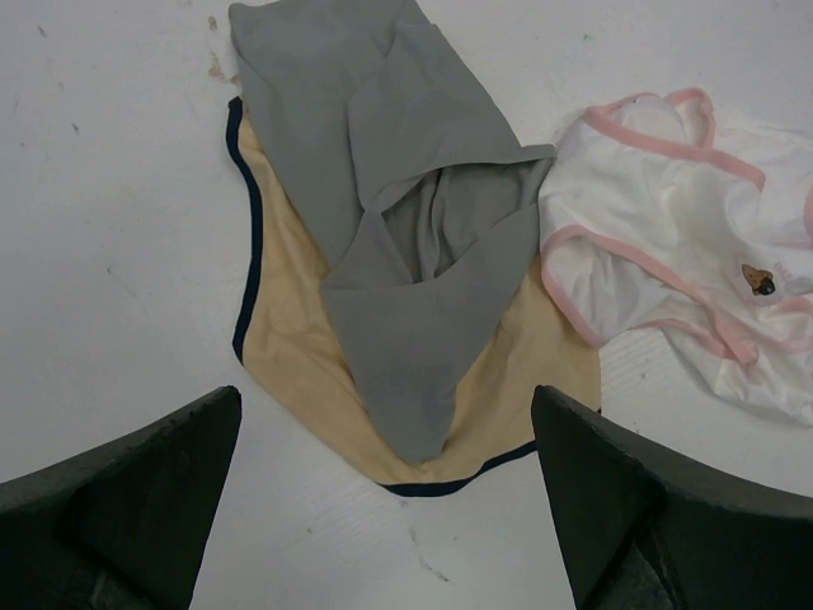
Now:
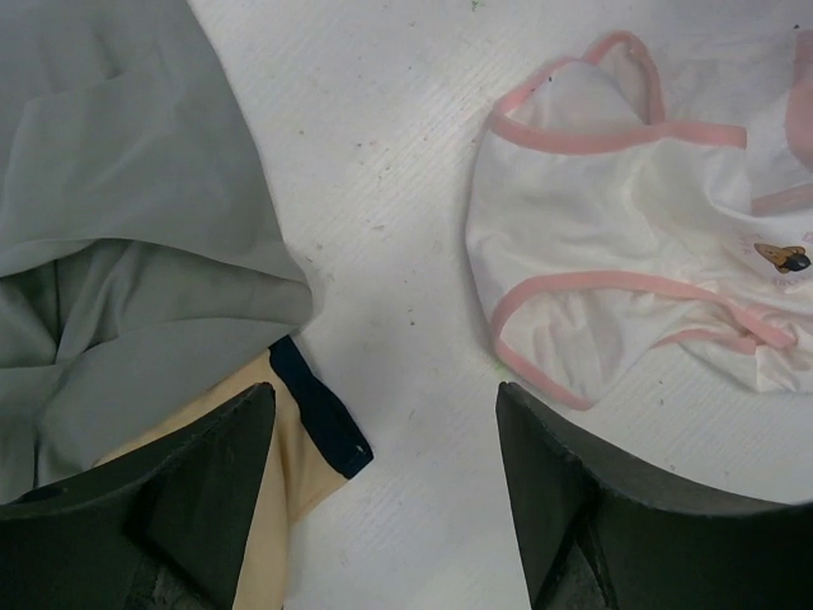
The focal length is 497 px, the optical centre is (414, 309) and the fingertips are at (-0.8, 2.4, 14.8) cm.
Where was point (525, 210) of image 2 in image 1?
[589, 178]
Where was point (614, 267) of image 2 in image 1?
[639, 246]
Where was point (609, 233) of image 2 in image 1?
[644, 214]
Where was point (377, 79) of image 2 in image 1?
[498, 68]
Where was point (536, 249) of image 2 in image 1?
[588, 211]
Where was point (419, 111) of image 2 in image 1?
[523, 99]
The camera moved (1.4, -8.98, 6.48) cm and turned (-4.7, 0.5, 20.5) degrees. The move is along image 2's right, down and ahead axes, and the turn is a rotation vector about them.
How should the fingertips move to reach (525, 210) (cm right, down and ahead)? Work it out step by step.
In image 1: (589, 178)
Lens distortion: small
Without the rotation = (589, 178) rotated by (4.7, -0.5, -20.5) degrees = (524, 80)
Parallax in y = 80 - 210 = -130 px
Pixels from centre = 80 - 309 = -229 px
Depth = (focal length * move down - pixels from centre * move ahead) / parallax = (497 * (-8.98) - (-229) * 6.48) / (-130) = (-4463.06 - (-1483.92)) / (-130) = -2979.14 / (-130) = 22.9 cm
Right of the camera = (x - centre x) * depth / focal length = (525 - 414) * 22.9 / 497 = 5.1 cm
Down from the camera = (y - centre y) * depth / focal length = (210 - 309) * 22.9 / 497 = -4.6 cm
From the fingertips = (right, down, depth) - fingertips = (5.1, -4.6, 22.9) - (-0.8, 2.4, 14.8) = (5.9, -7.0, 8.1) cm
Is that point where the fingertips would close? no
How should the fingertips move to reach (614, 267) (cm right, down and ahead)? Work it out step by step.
In image 1: (639, 246)
Lens distortion: small
Without the rotation = (639, 246) rotated by (4.7, -0.5, -20.5) degrees = (594, 129)
Parallax in y = 129 - 267 = -138 px
Pixels from centre = 129 - 309 = -180 px
Depth = (focal length * move down - pixels from centre * move ahead) / parallax = (497 * (-8.98) - (-180) * 6.48) / (-138) = (-4463.06 - (-1166.4)) / (-138) = -3296.66 / (-138) = 23.9 cm
Right of the camera = (x - centre x) * depth / focal length = (614 - 414) * 23.9 / 497 = 9.6 cm
Down from the camera = (y - centre y) * depth / focal length = (267 - 309) * 23.9 / 497 = -2.0 cm
From the fingertips = (right, down, depth) - fingertips = (9.6, -2.0, 23.9) - (-0.8, 2.4, 14.8) = (10.4, -4.4, 9.1) cm
Is that point where the fingertips would close? no
